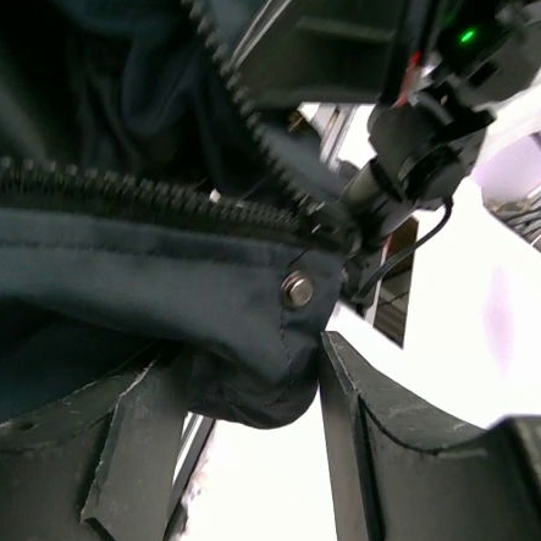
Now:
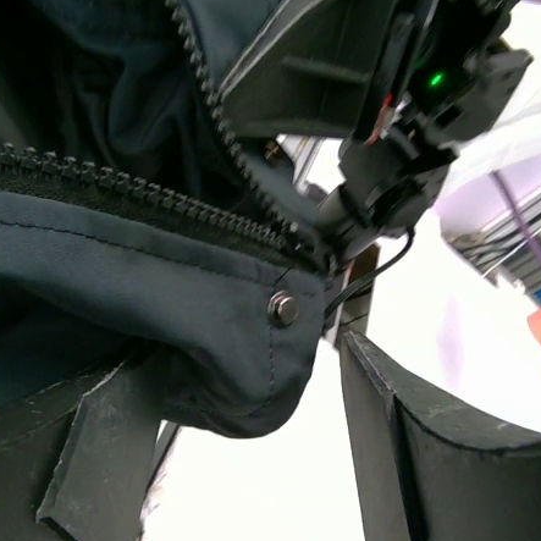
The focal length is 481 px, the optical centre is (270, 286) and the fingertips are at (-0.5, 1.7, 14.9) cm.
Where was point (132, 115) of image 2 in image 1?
[145, 93]
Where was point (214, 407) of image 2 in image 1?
[241, 398]
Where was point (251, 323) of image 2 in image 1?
[265, 309]
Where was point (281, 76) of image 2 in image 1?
[298, 40]
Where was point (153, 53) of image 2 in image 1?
[160, 25]
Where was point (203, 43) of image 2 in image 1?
[212, 10]
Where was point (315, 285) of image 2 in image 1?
[333, 264]
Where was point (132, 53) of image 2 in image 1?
[139, 27]
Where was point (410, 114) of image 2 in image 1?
[441, 76]
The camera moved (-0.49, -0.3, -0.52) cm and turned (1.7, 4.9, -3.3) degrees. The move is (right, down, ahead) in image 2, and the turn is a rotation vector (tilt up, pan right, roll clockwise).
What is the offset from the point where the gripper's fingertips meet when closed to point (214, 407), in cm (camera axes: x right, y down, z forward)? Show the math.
Match in image 1: (241, 398)
Lens distortion: small
Corrected for the turn = (241, 398) rotated by (-1.7, -4.9, 3.3) degrees = (192, 411)
Shift in x = 192 - 214 = -22 px
Pixels from centre = 192 - 270 = -78 px
Depth = (focal length * move right - pixels from centre * move ahead) / shift = (481 * (-0.49) - (-78) * (-0.52)) / (-22) = (-235.69 - 40.56) / (-22) = -276.25 / (-22) = 12.6 cm
Right of the camera = (x - centre x) * depth / focal length = (214 - 270) * 12.6 / 481 = -1.5 cm
Down from the camera = (y - centre y) * depth / focal length = (407 - 286) * 12.6 / 481 = 3.2 cm
From the fingertips = (right, down, depth) - fingertips = (-1.5, 3.2, 12.6) - (-0.5, 1.7, 14.9) = (-1.0, 1.5, -2.3) cm
If I closed now, would that point be between the fingertips? maybe
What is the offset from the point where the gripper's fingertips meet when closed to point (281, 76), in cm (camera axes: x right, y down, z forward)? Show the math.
Match in image 1: (298, 40)
Lens distortion: small
Corrected for the turn = (298, 40) rotated by (-1.7, -4.9, 3.3) degrees = (270, 59)
Shift in y = 59 - 76 = -17 px
Pixels from centre = 59 - 286 = -227 px
Depth = (focal length * move down - pixels from centre * move ahead) / shift = (481 * (-0.3) - (-227) * (-0.52)) / (-17) = (-144.3 - 118.04) / (-17) = -262.34 / (-17) = 15.4 cm
Right of the camera = (x - centre x) * depth / focal length = (281 - 270) * 15.4 / 481 = 0.4 cm
Down from the camera = (y - centre y) * depth / focal length = (76 - 286) * 15.4 / 481 = -6.7 cm
From the fingertips = (right, down, depth) - fingertips = (0.4, -6.7, 15.4) - (-0.5, 1.7, 14.9) = (0.9, -8.4, 0.5) cm
If I closed now, would that point be between the fingertips? no
